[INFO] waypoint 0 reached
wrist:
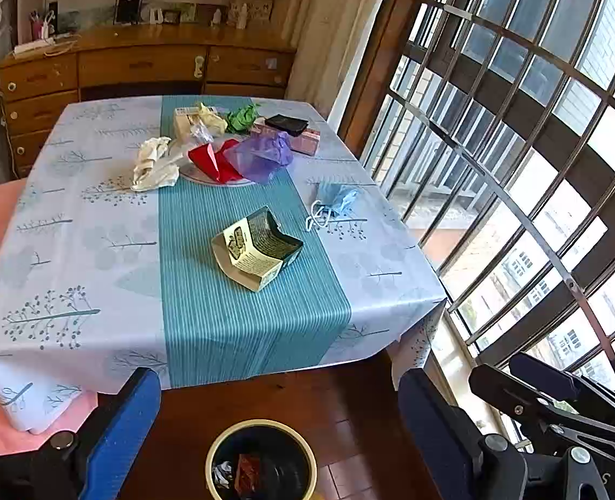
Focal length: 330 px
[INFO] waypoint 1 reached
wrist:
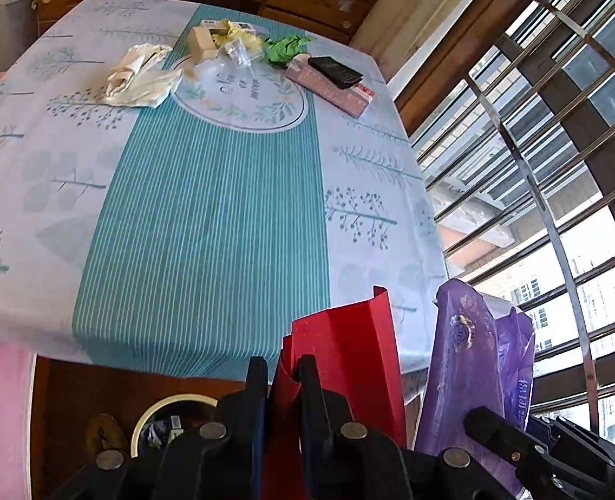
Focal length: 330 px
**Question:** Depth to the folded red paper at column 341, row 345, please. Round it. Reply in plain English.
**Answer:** Roughly 15 cm from the viewpoint.

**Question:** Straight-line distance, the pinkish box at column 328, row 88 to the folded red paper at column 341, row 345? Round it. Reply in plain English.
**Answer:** I'd say 44 cm.

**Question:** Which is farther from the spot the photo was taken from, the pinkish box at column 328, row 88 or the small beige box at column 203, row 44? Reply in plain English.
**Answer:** The pinkish box is the farther one.

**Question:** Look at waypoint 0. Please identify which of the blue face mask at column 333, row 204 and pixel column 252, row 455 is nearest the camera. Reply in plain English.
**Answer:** The blue face mask at column 333, row 204 sits closer.

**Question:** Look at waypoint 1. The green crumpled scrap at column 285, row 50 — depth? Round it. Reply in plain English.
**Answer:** Approximately 46 cm.

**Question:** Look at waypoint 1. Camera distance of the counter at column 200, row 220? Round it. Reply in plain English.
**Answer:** The counter at column 200, row 220 sits about 30 cm away.

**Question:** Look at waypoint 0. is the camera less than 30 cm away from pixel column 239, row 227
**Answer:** No.

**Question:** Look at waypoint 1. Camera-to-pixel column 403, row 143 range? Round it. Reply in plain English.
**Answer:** Estimated at 52 cm.

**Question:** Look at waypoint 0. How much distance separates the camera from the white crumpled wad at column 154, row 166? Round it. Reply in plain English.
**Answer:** That's 46 cm.

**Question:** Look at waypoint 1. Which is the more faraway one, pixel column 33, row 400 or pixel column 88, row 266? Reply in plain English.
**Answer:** Pixel column 33, row 400 is farther.

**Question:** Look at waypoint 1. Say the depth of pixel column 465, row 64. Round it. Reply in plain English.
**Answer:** The camera is 85 cm from pixel column 465, row 64.

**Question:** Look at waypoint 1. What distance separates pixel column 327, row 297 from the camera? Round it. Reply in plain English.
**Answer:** Approximately 32 cm.

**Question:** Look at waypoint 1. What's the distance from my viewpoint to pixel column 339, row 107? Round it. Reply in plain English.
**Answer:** 49 cm or so.

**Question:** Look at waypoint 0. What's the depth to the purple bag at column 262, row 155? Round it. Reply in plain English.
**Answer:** It's roughly 52 cm from the lens.

